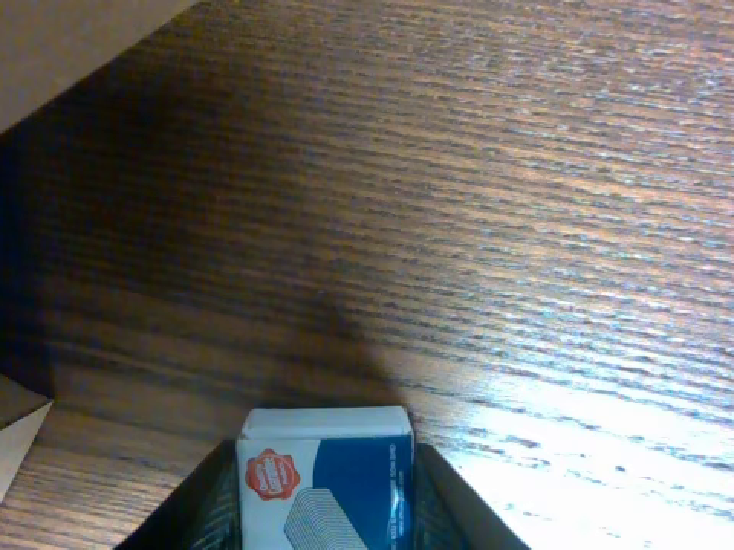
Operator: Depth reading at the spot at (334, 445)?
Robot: 7.9 cm
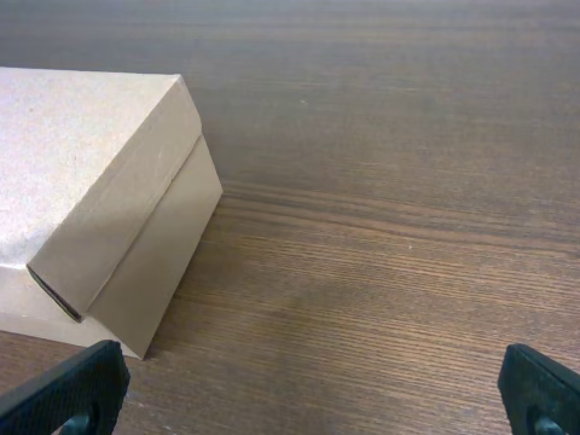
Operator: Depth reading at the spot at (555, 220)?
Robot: 25.2 cm
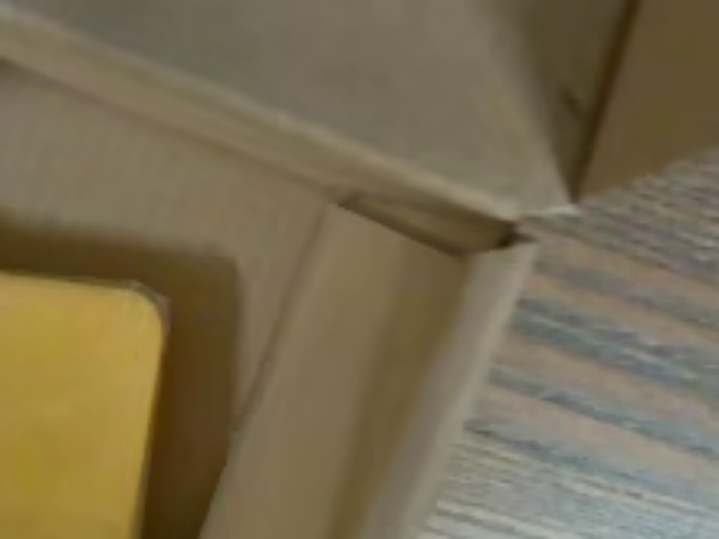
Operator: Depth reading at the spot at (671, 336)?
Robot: 18.7 cm
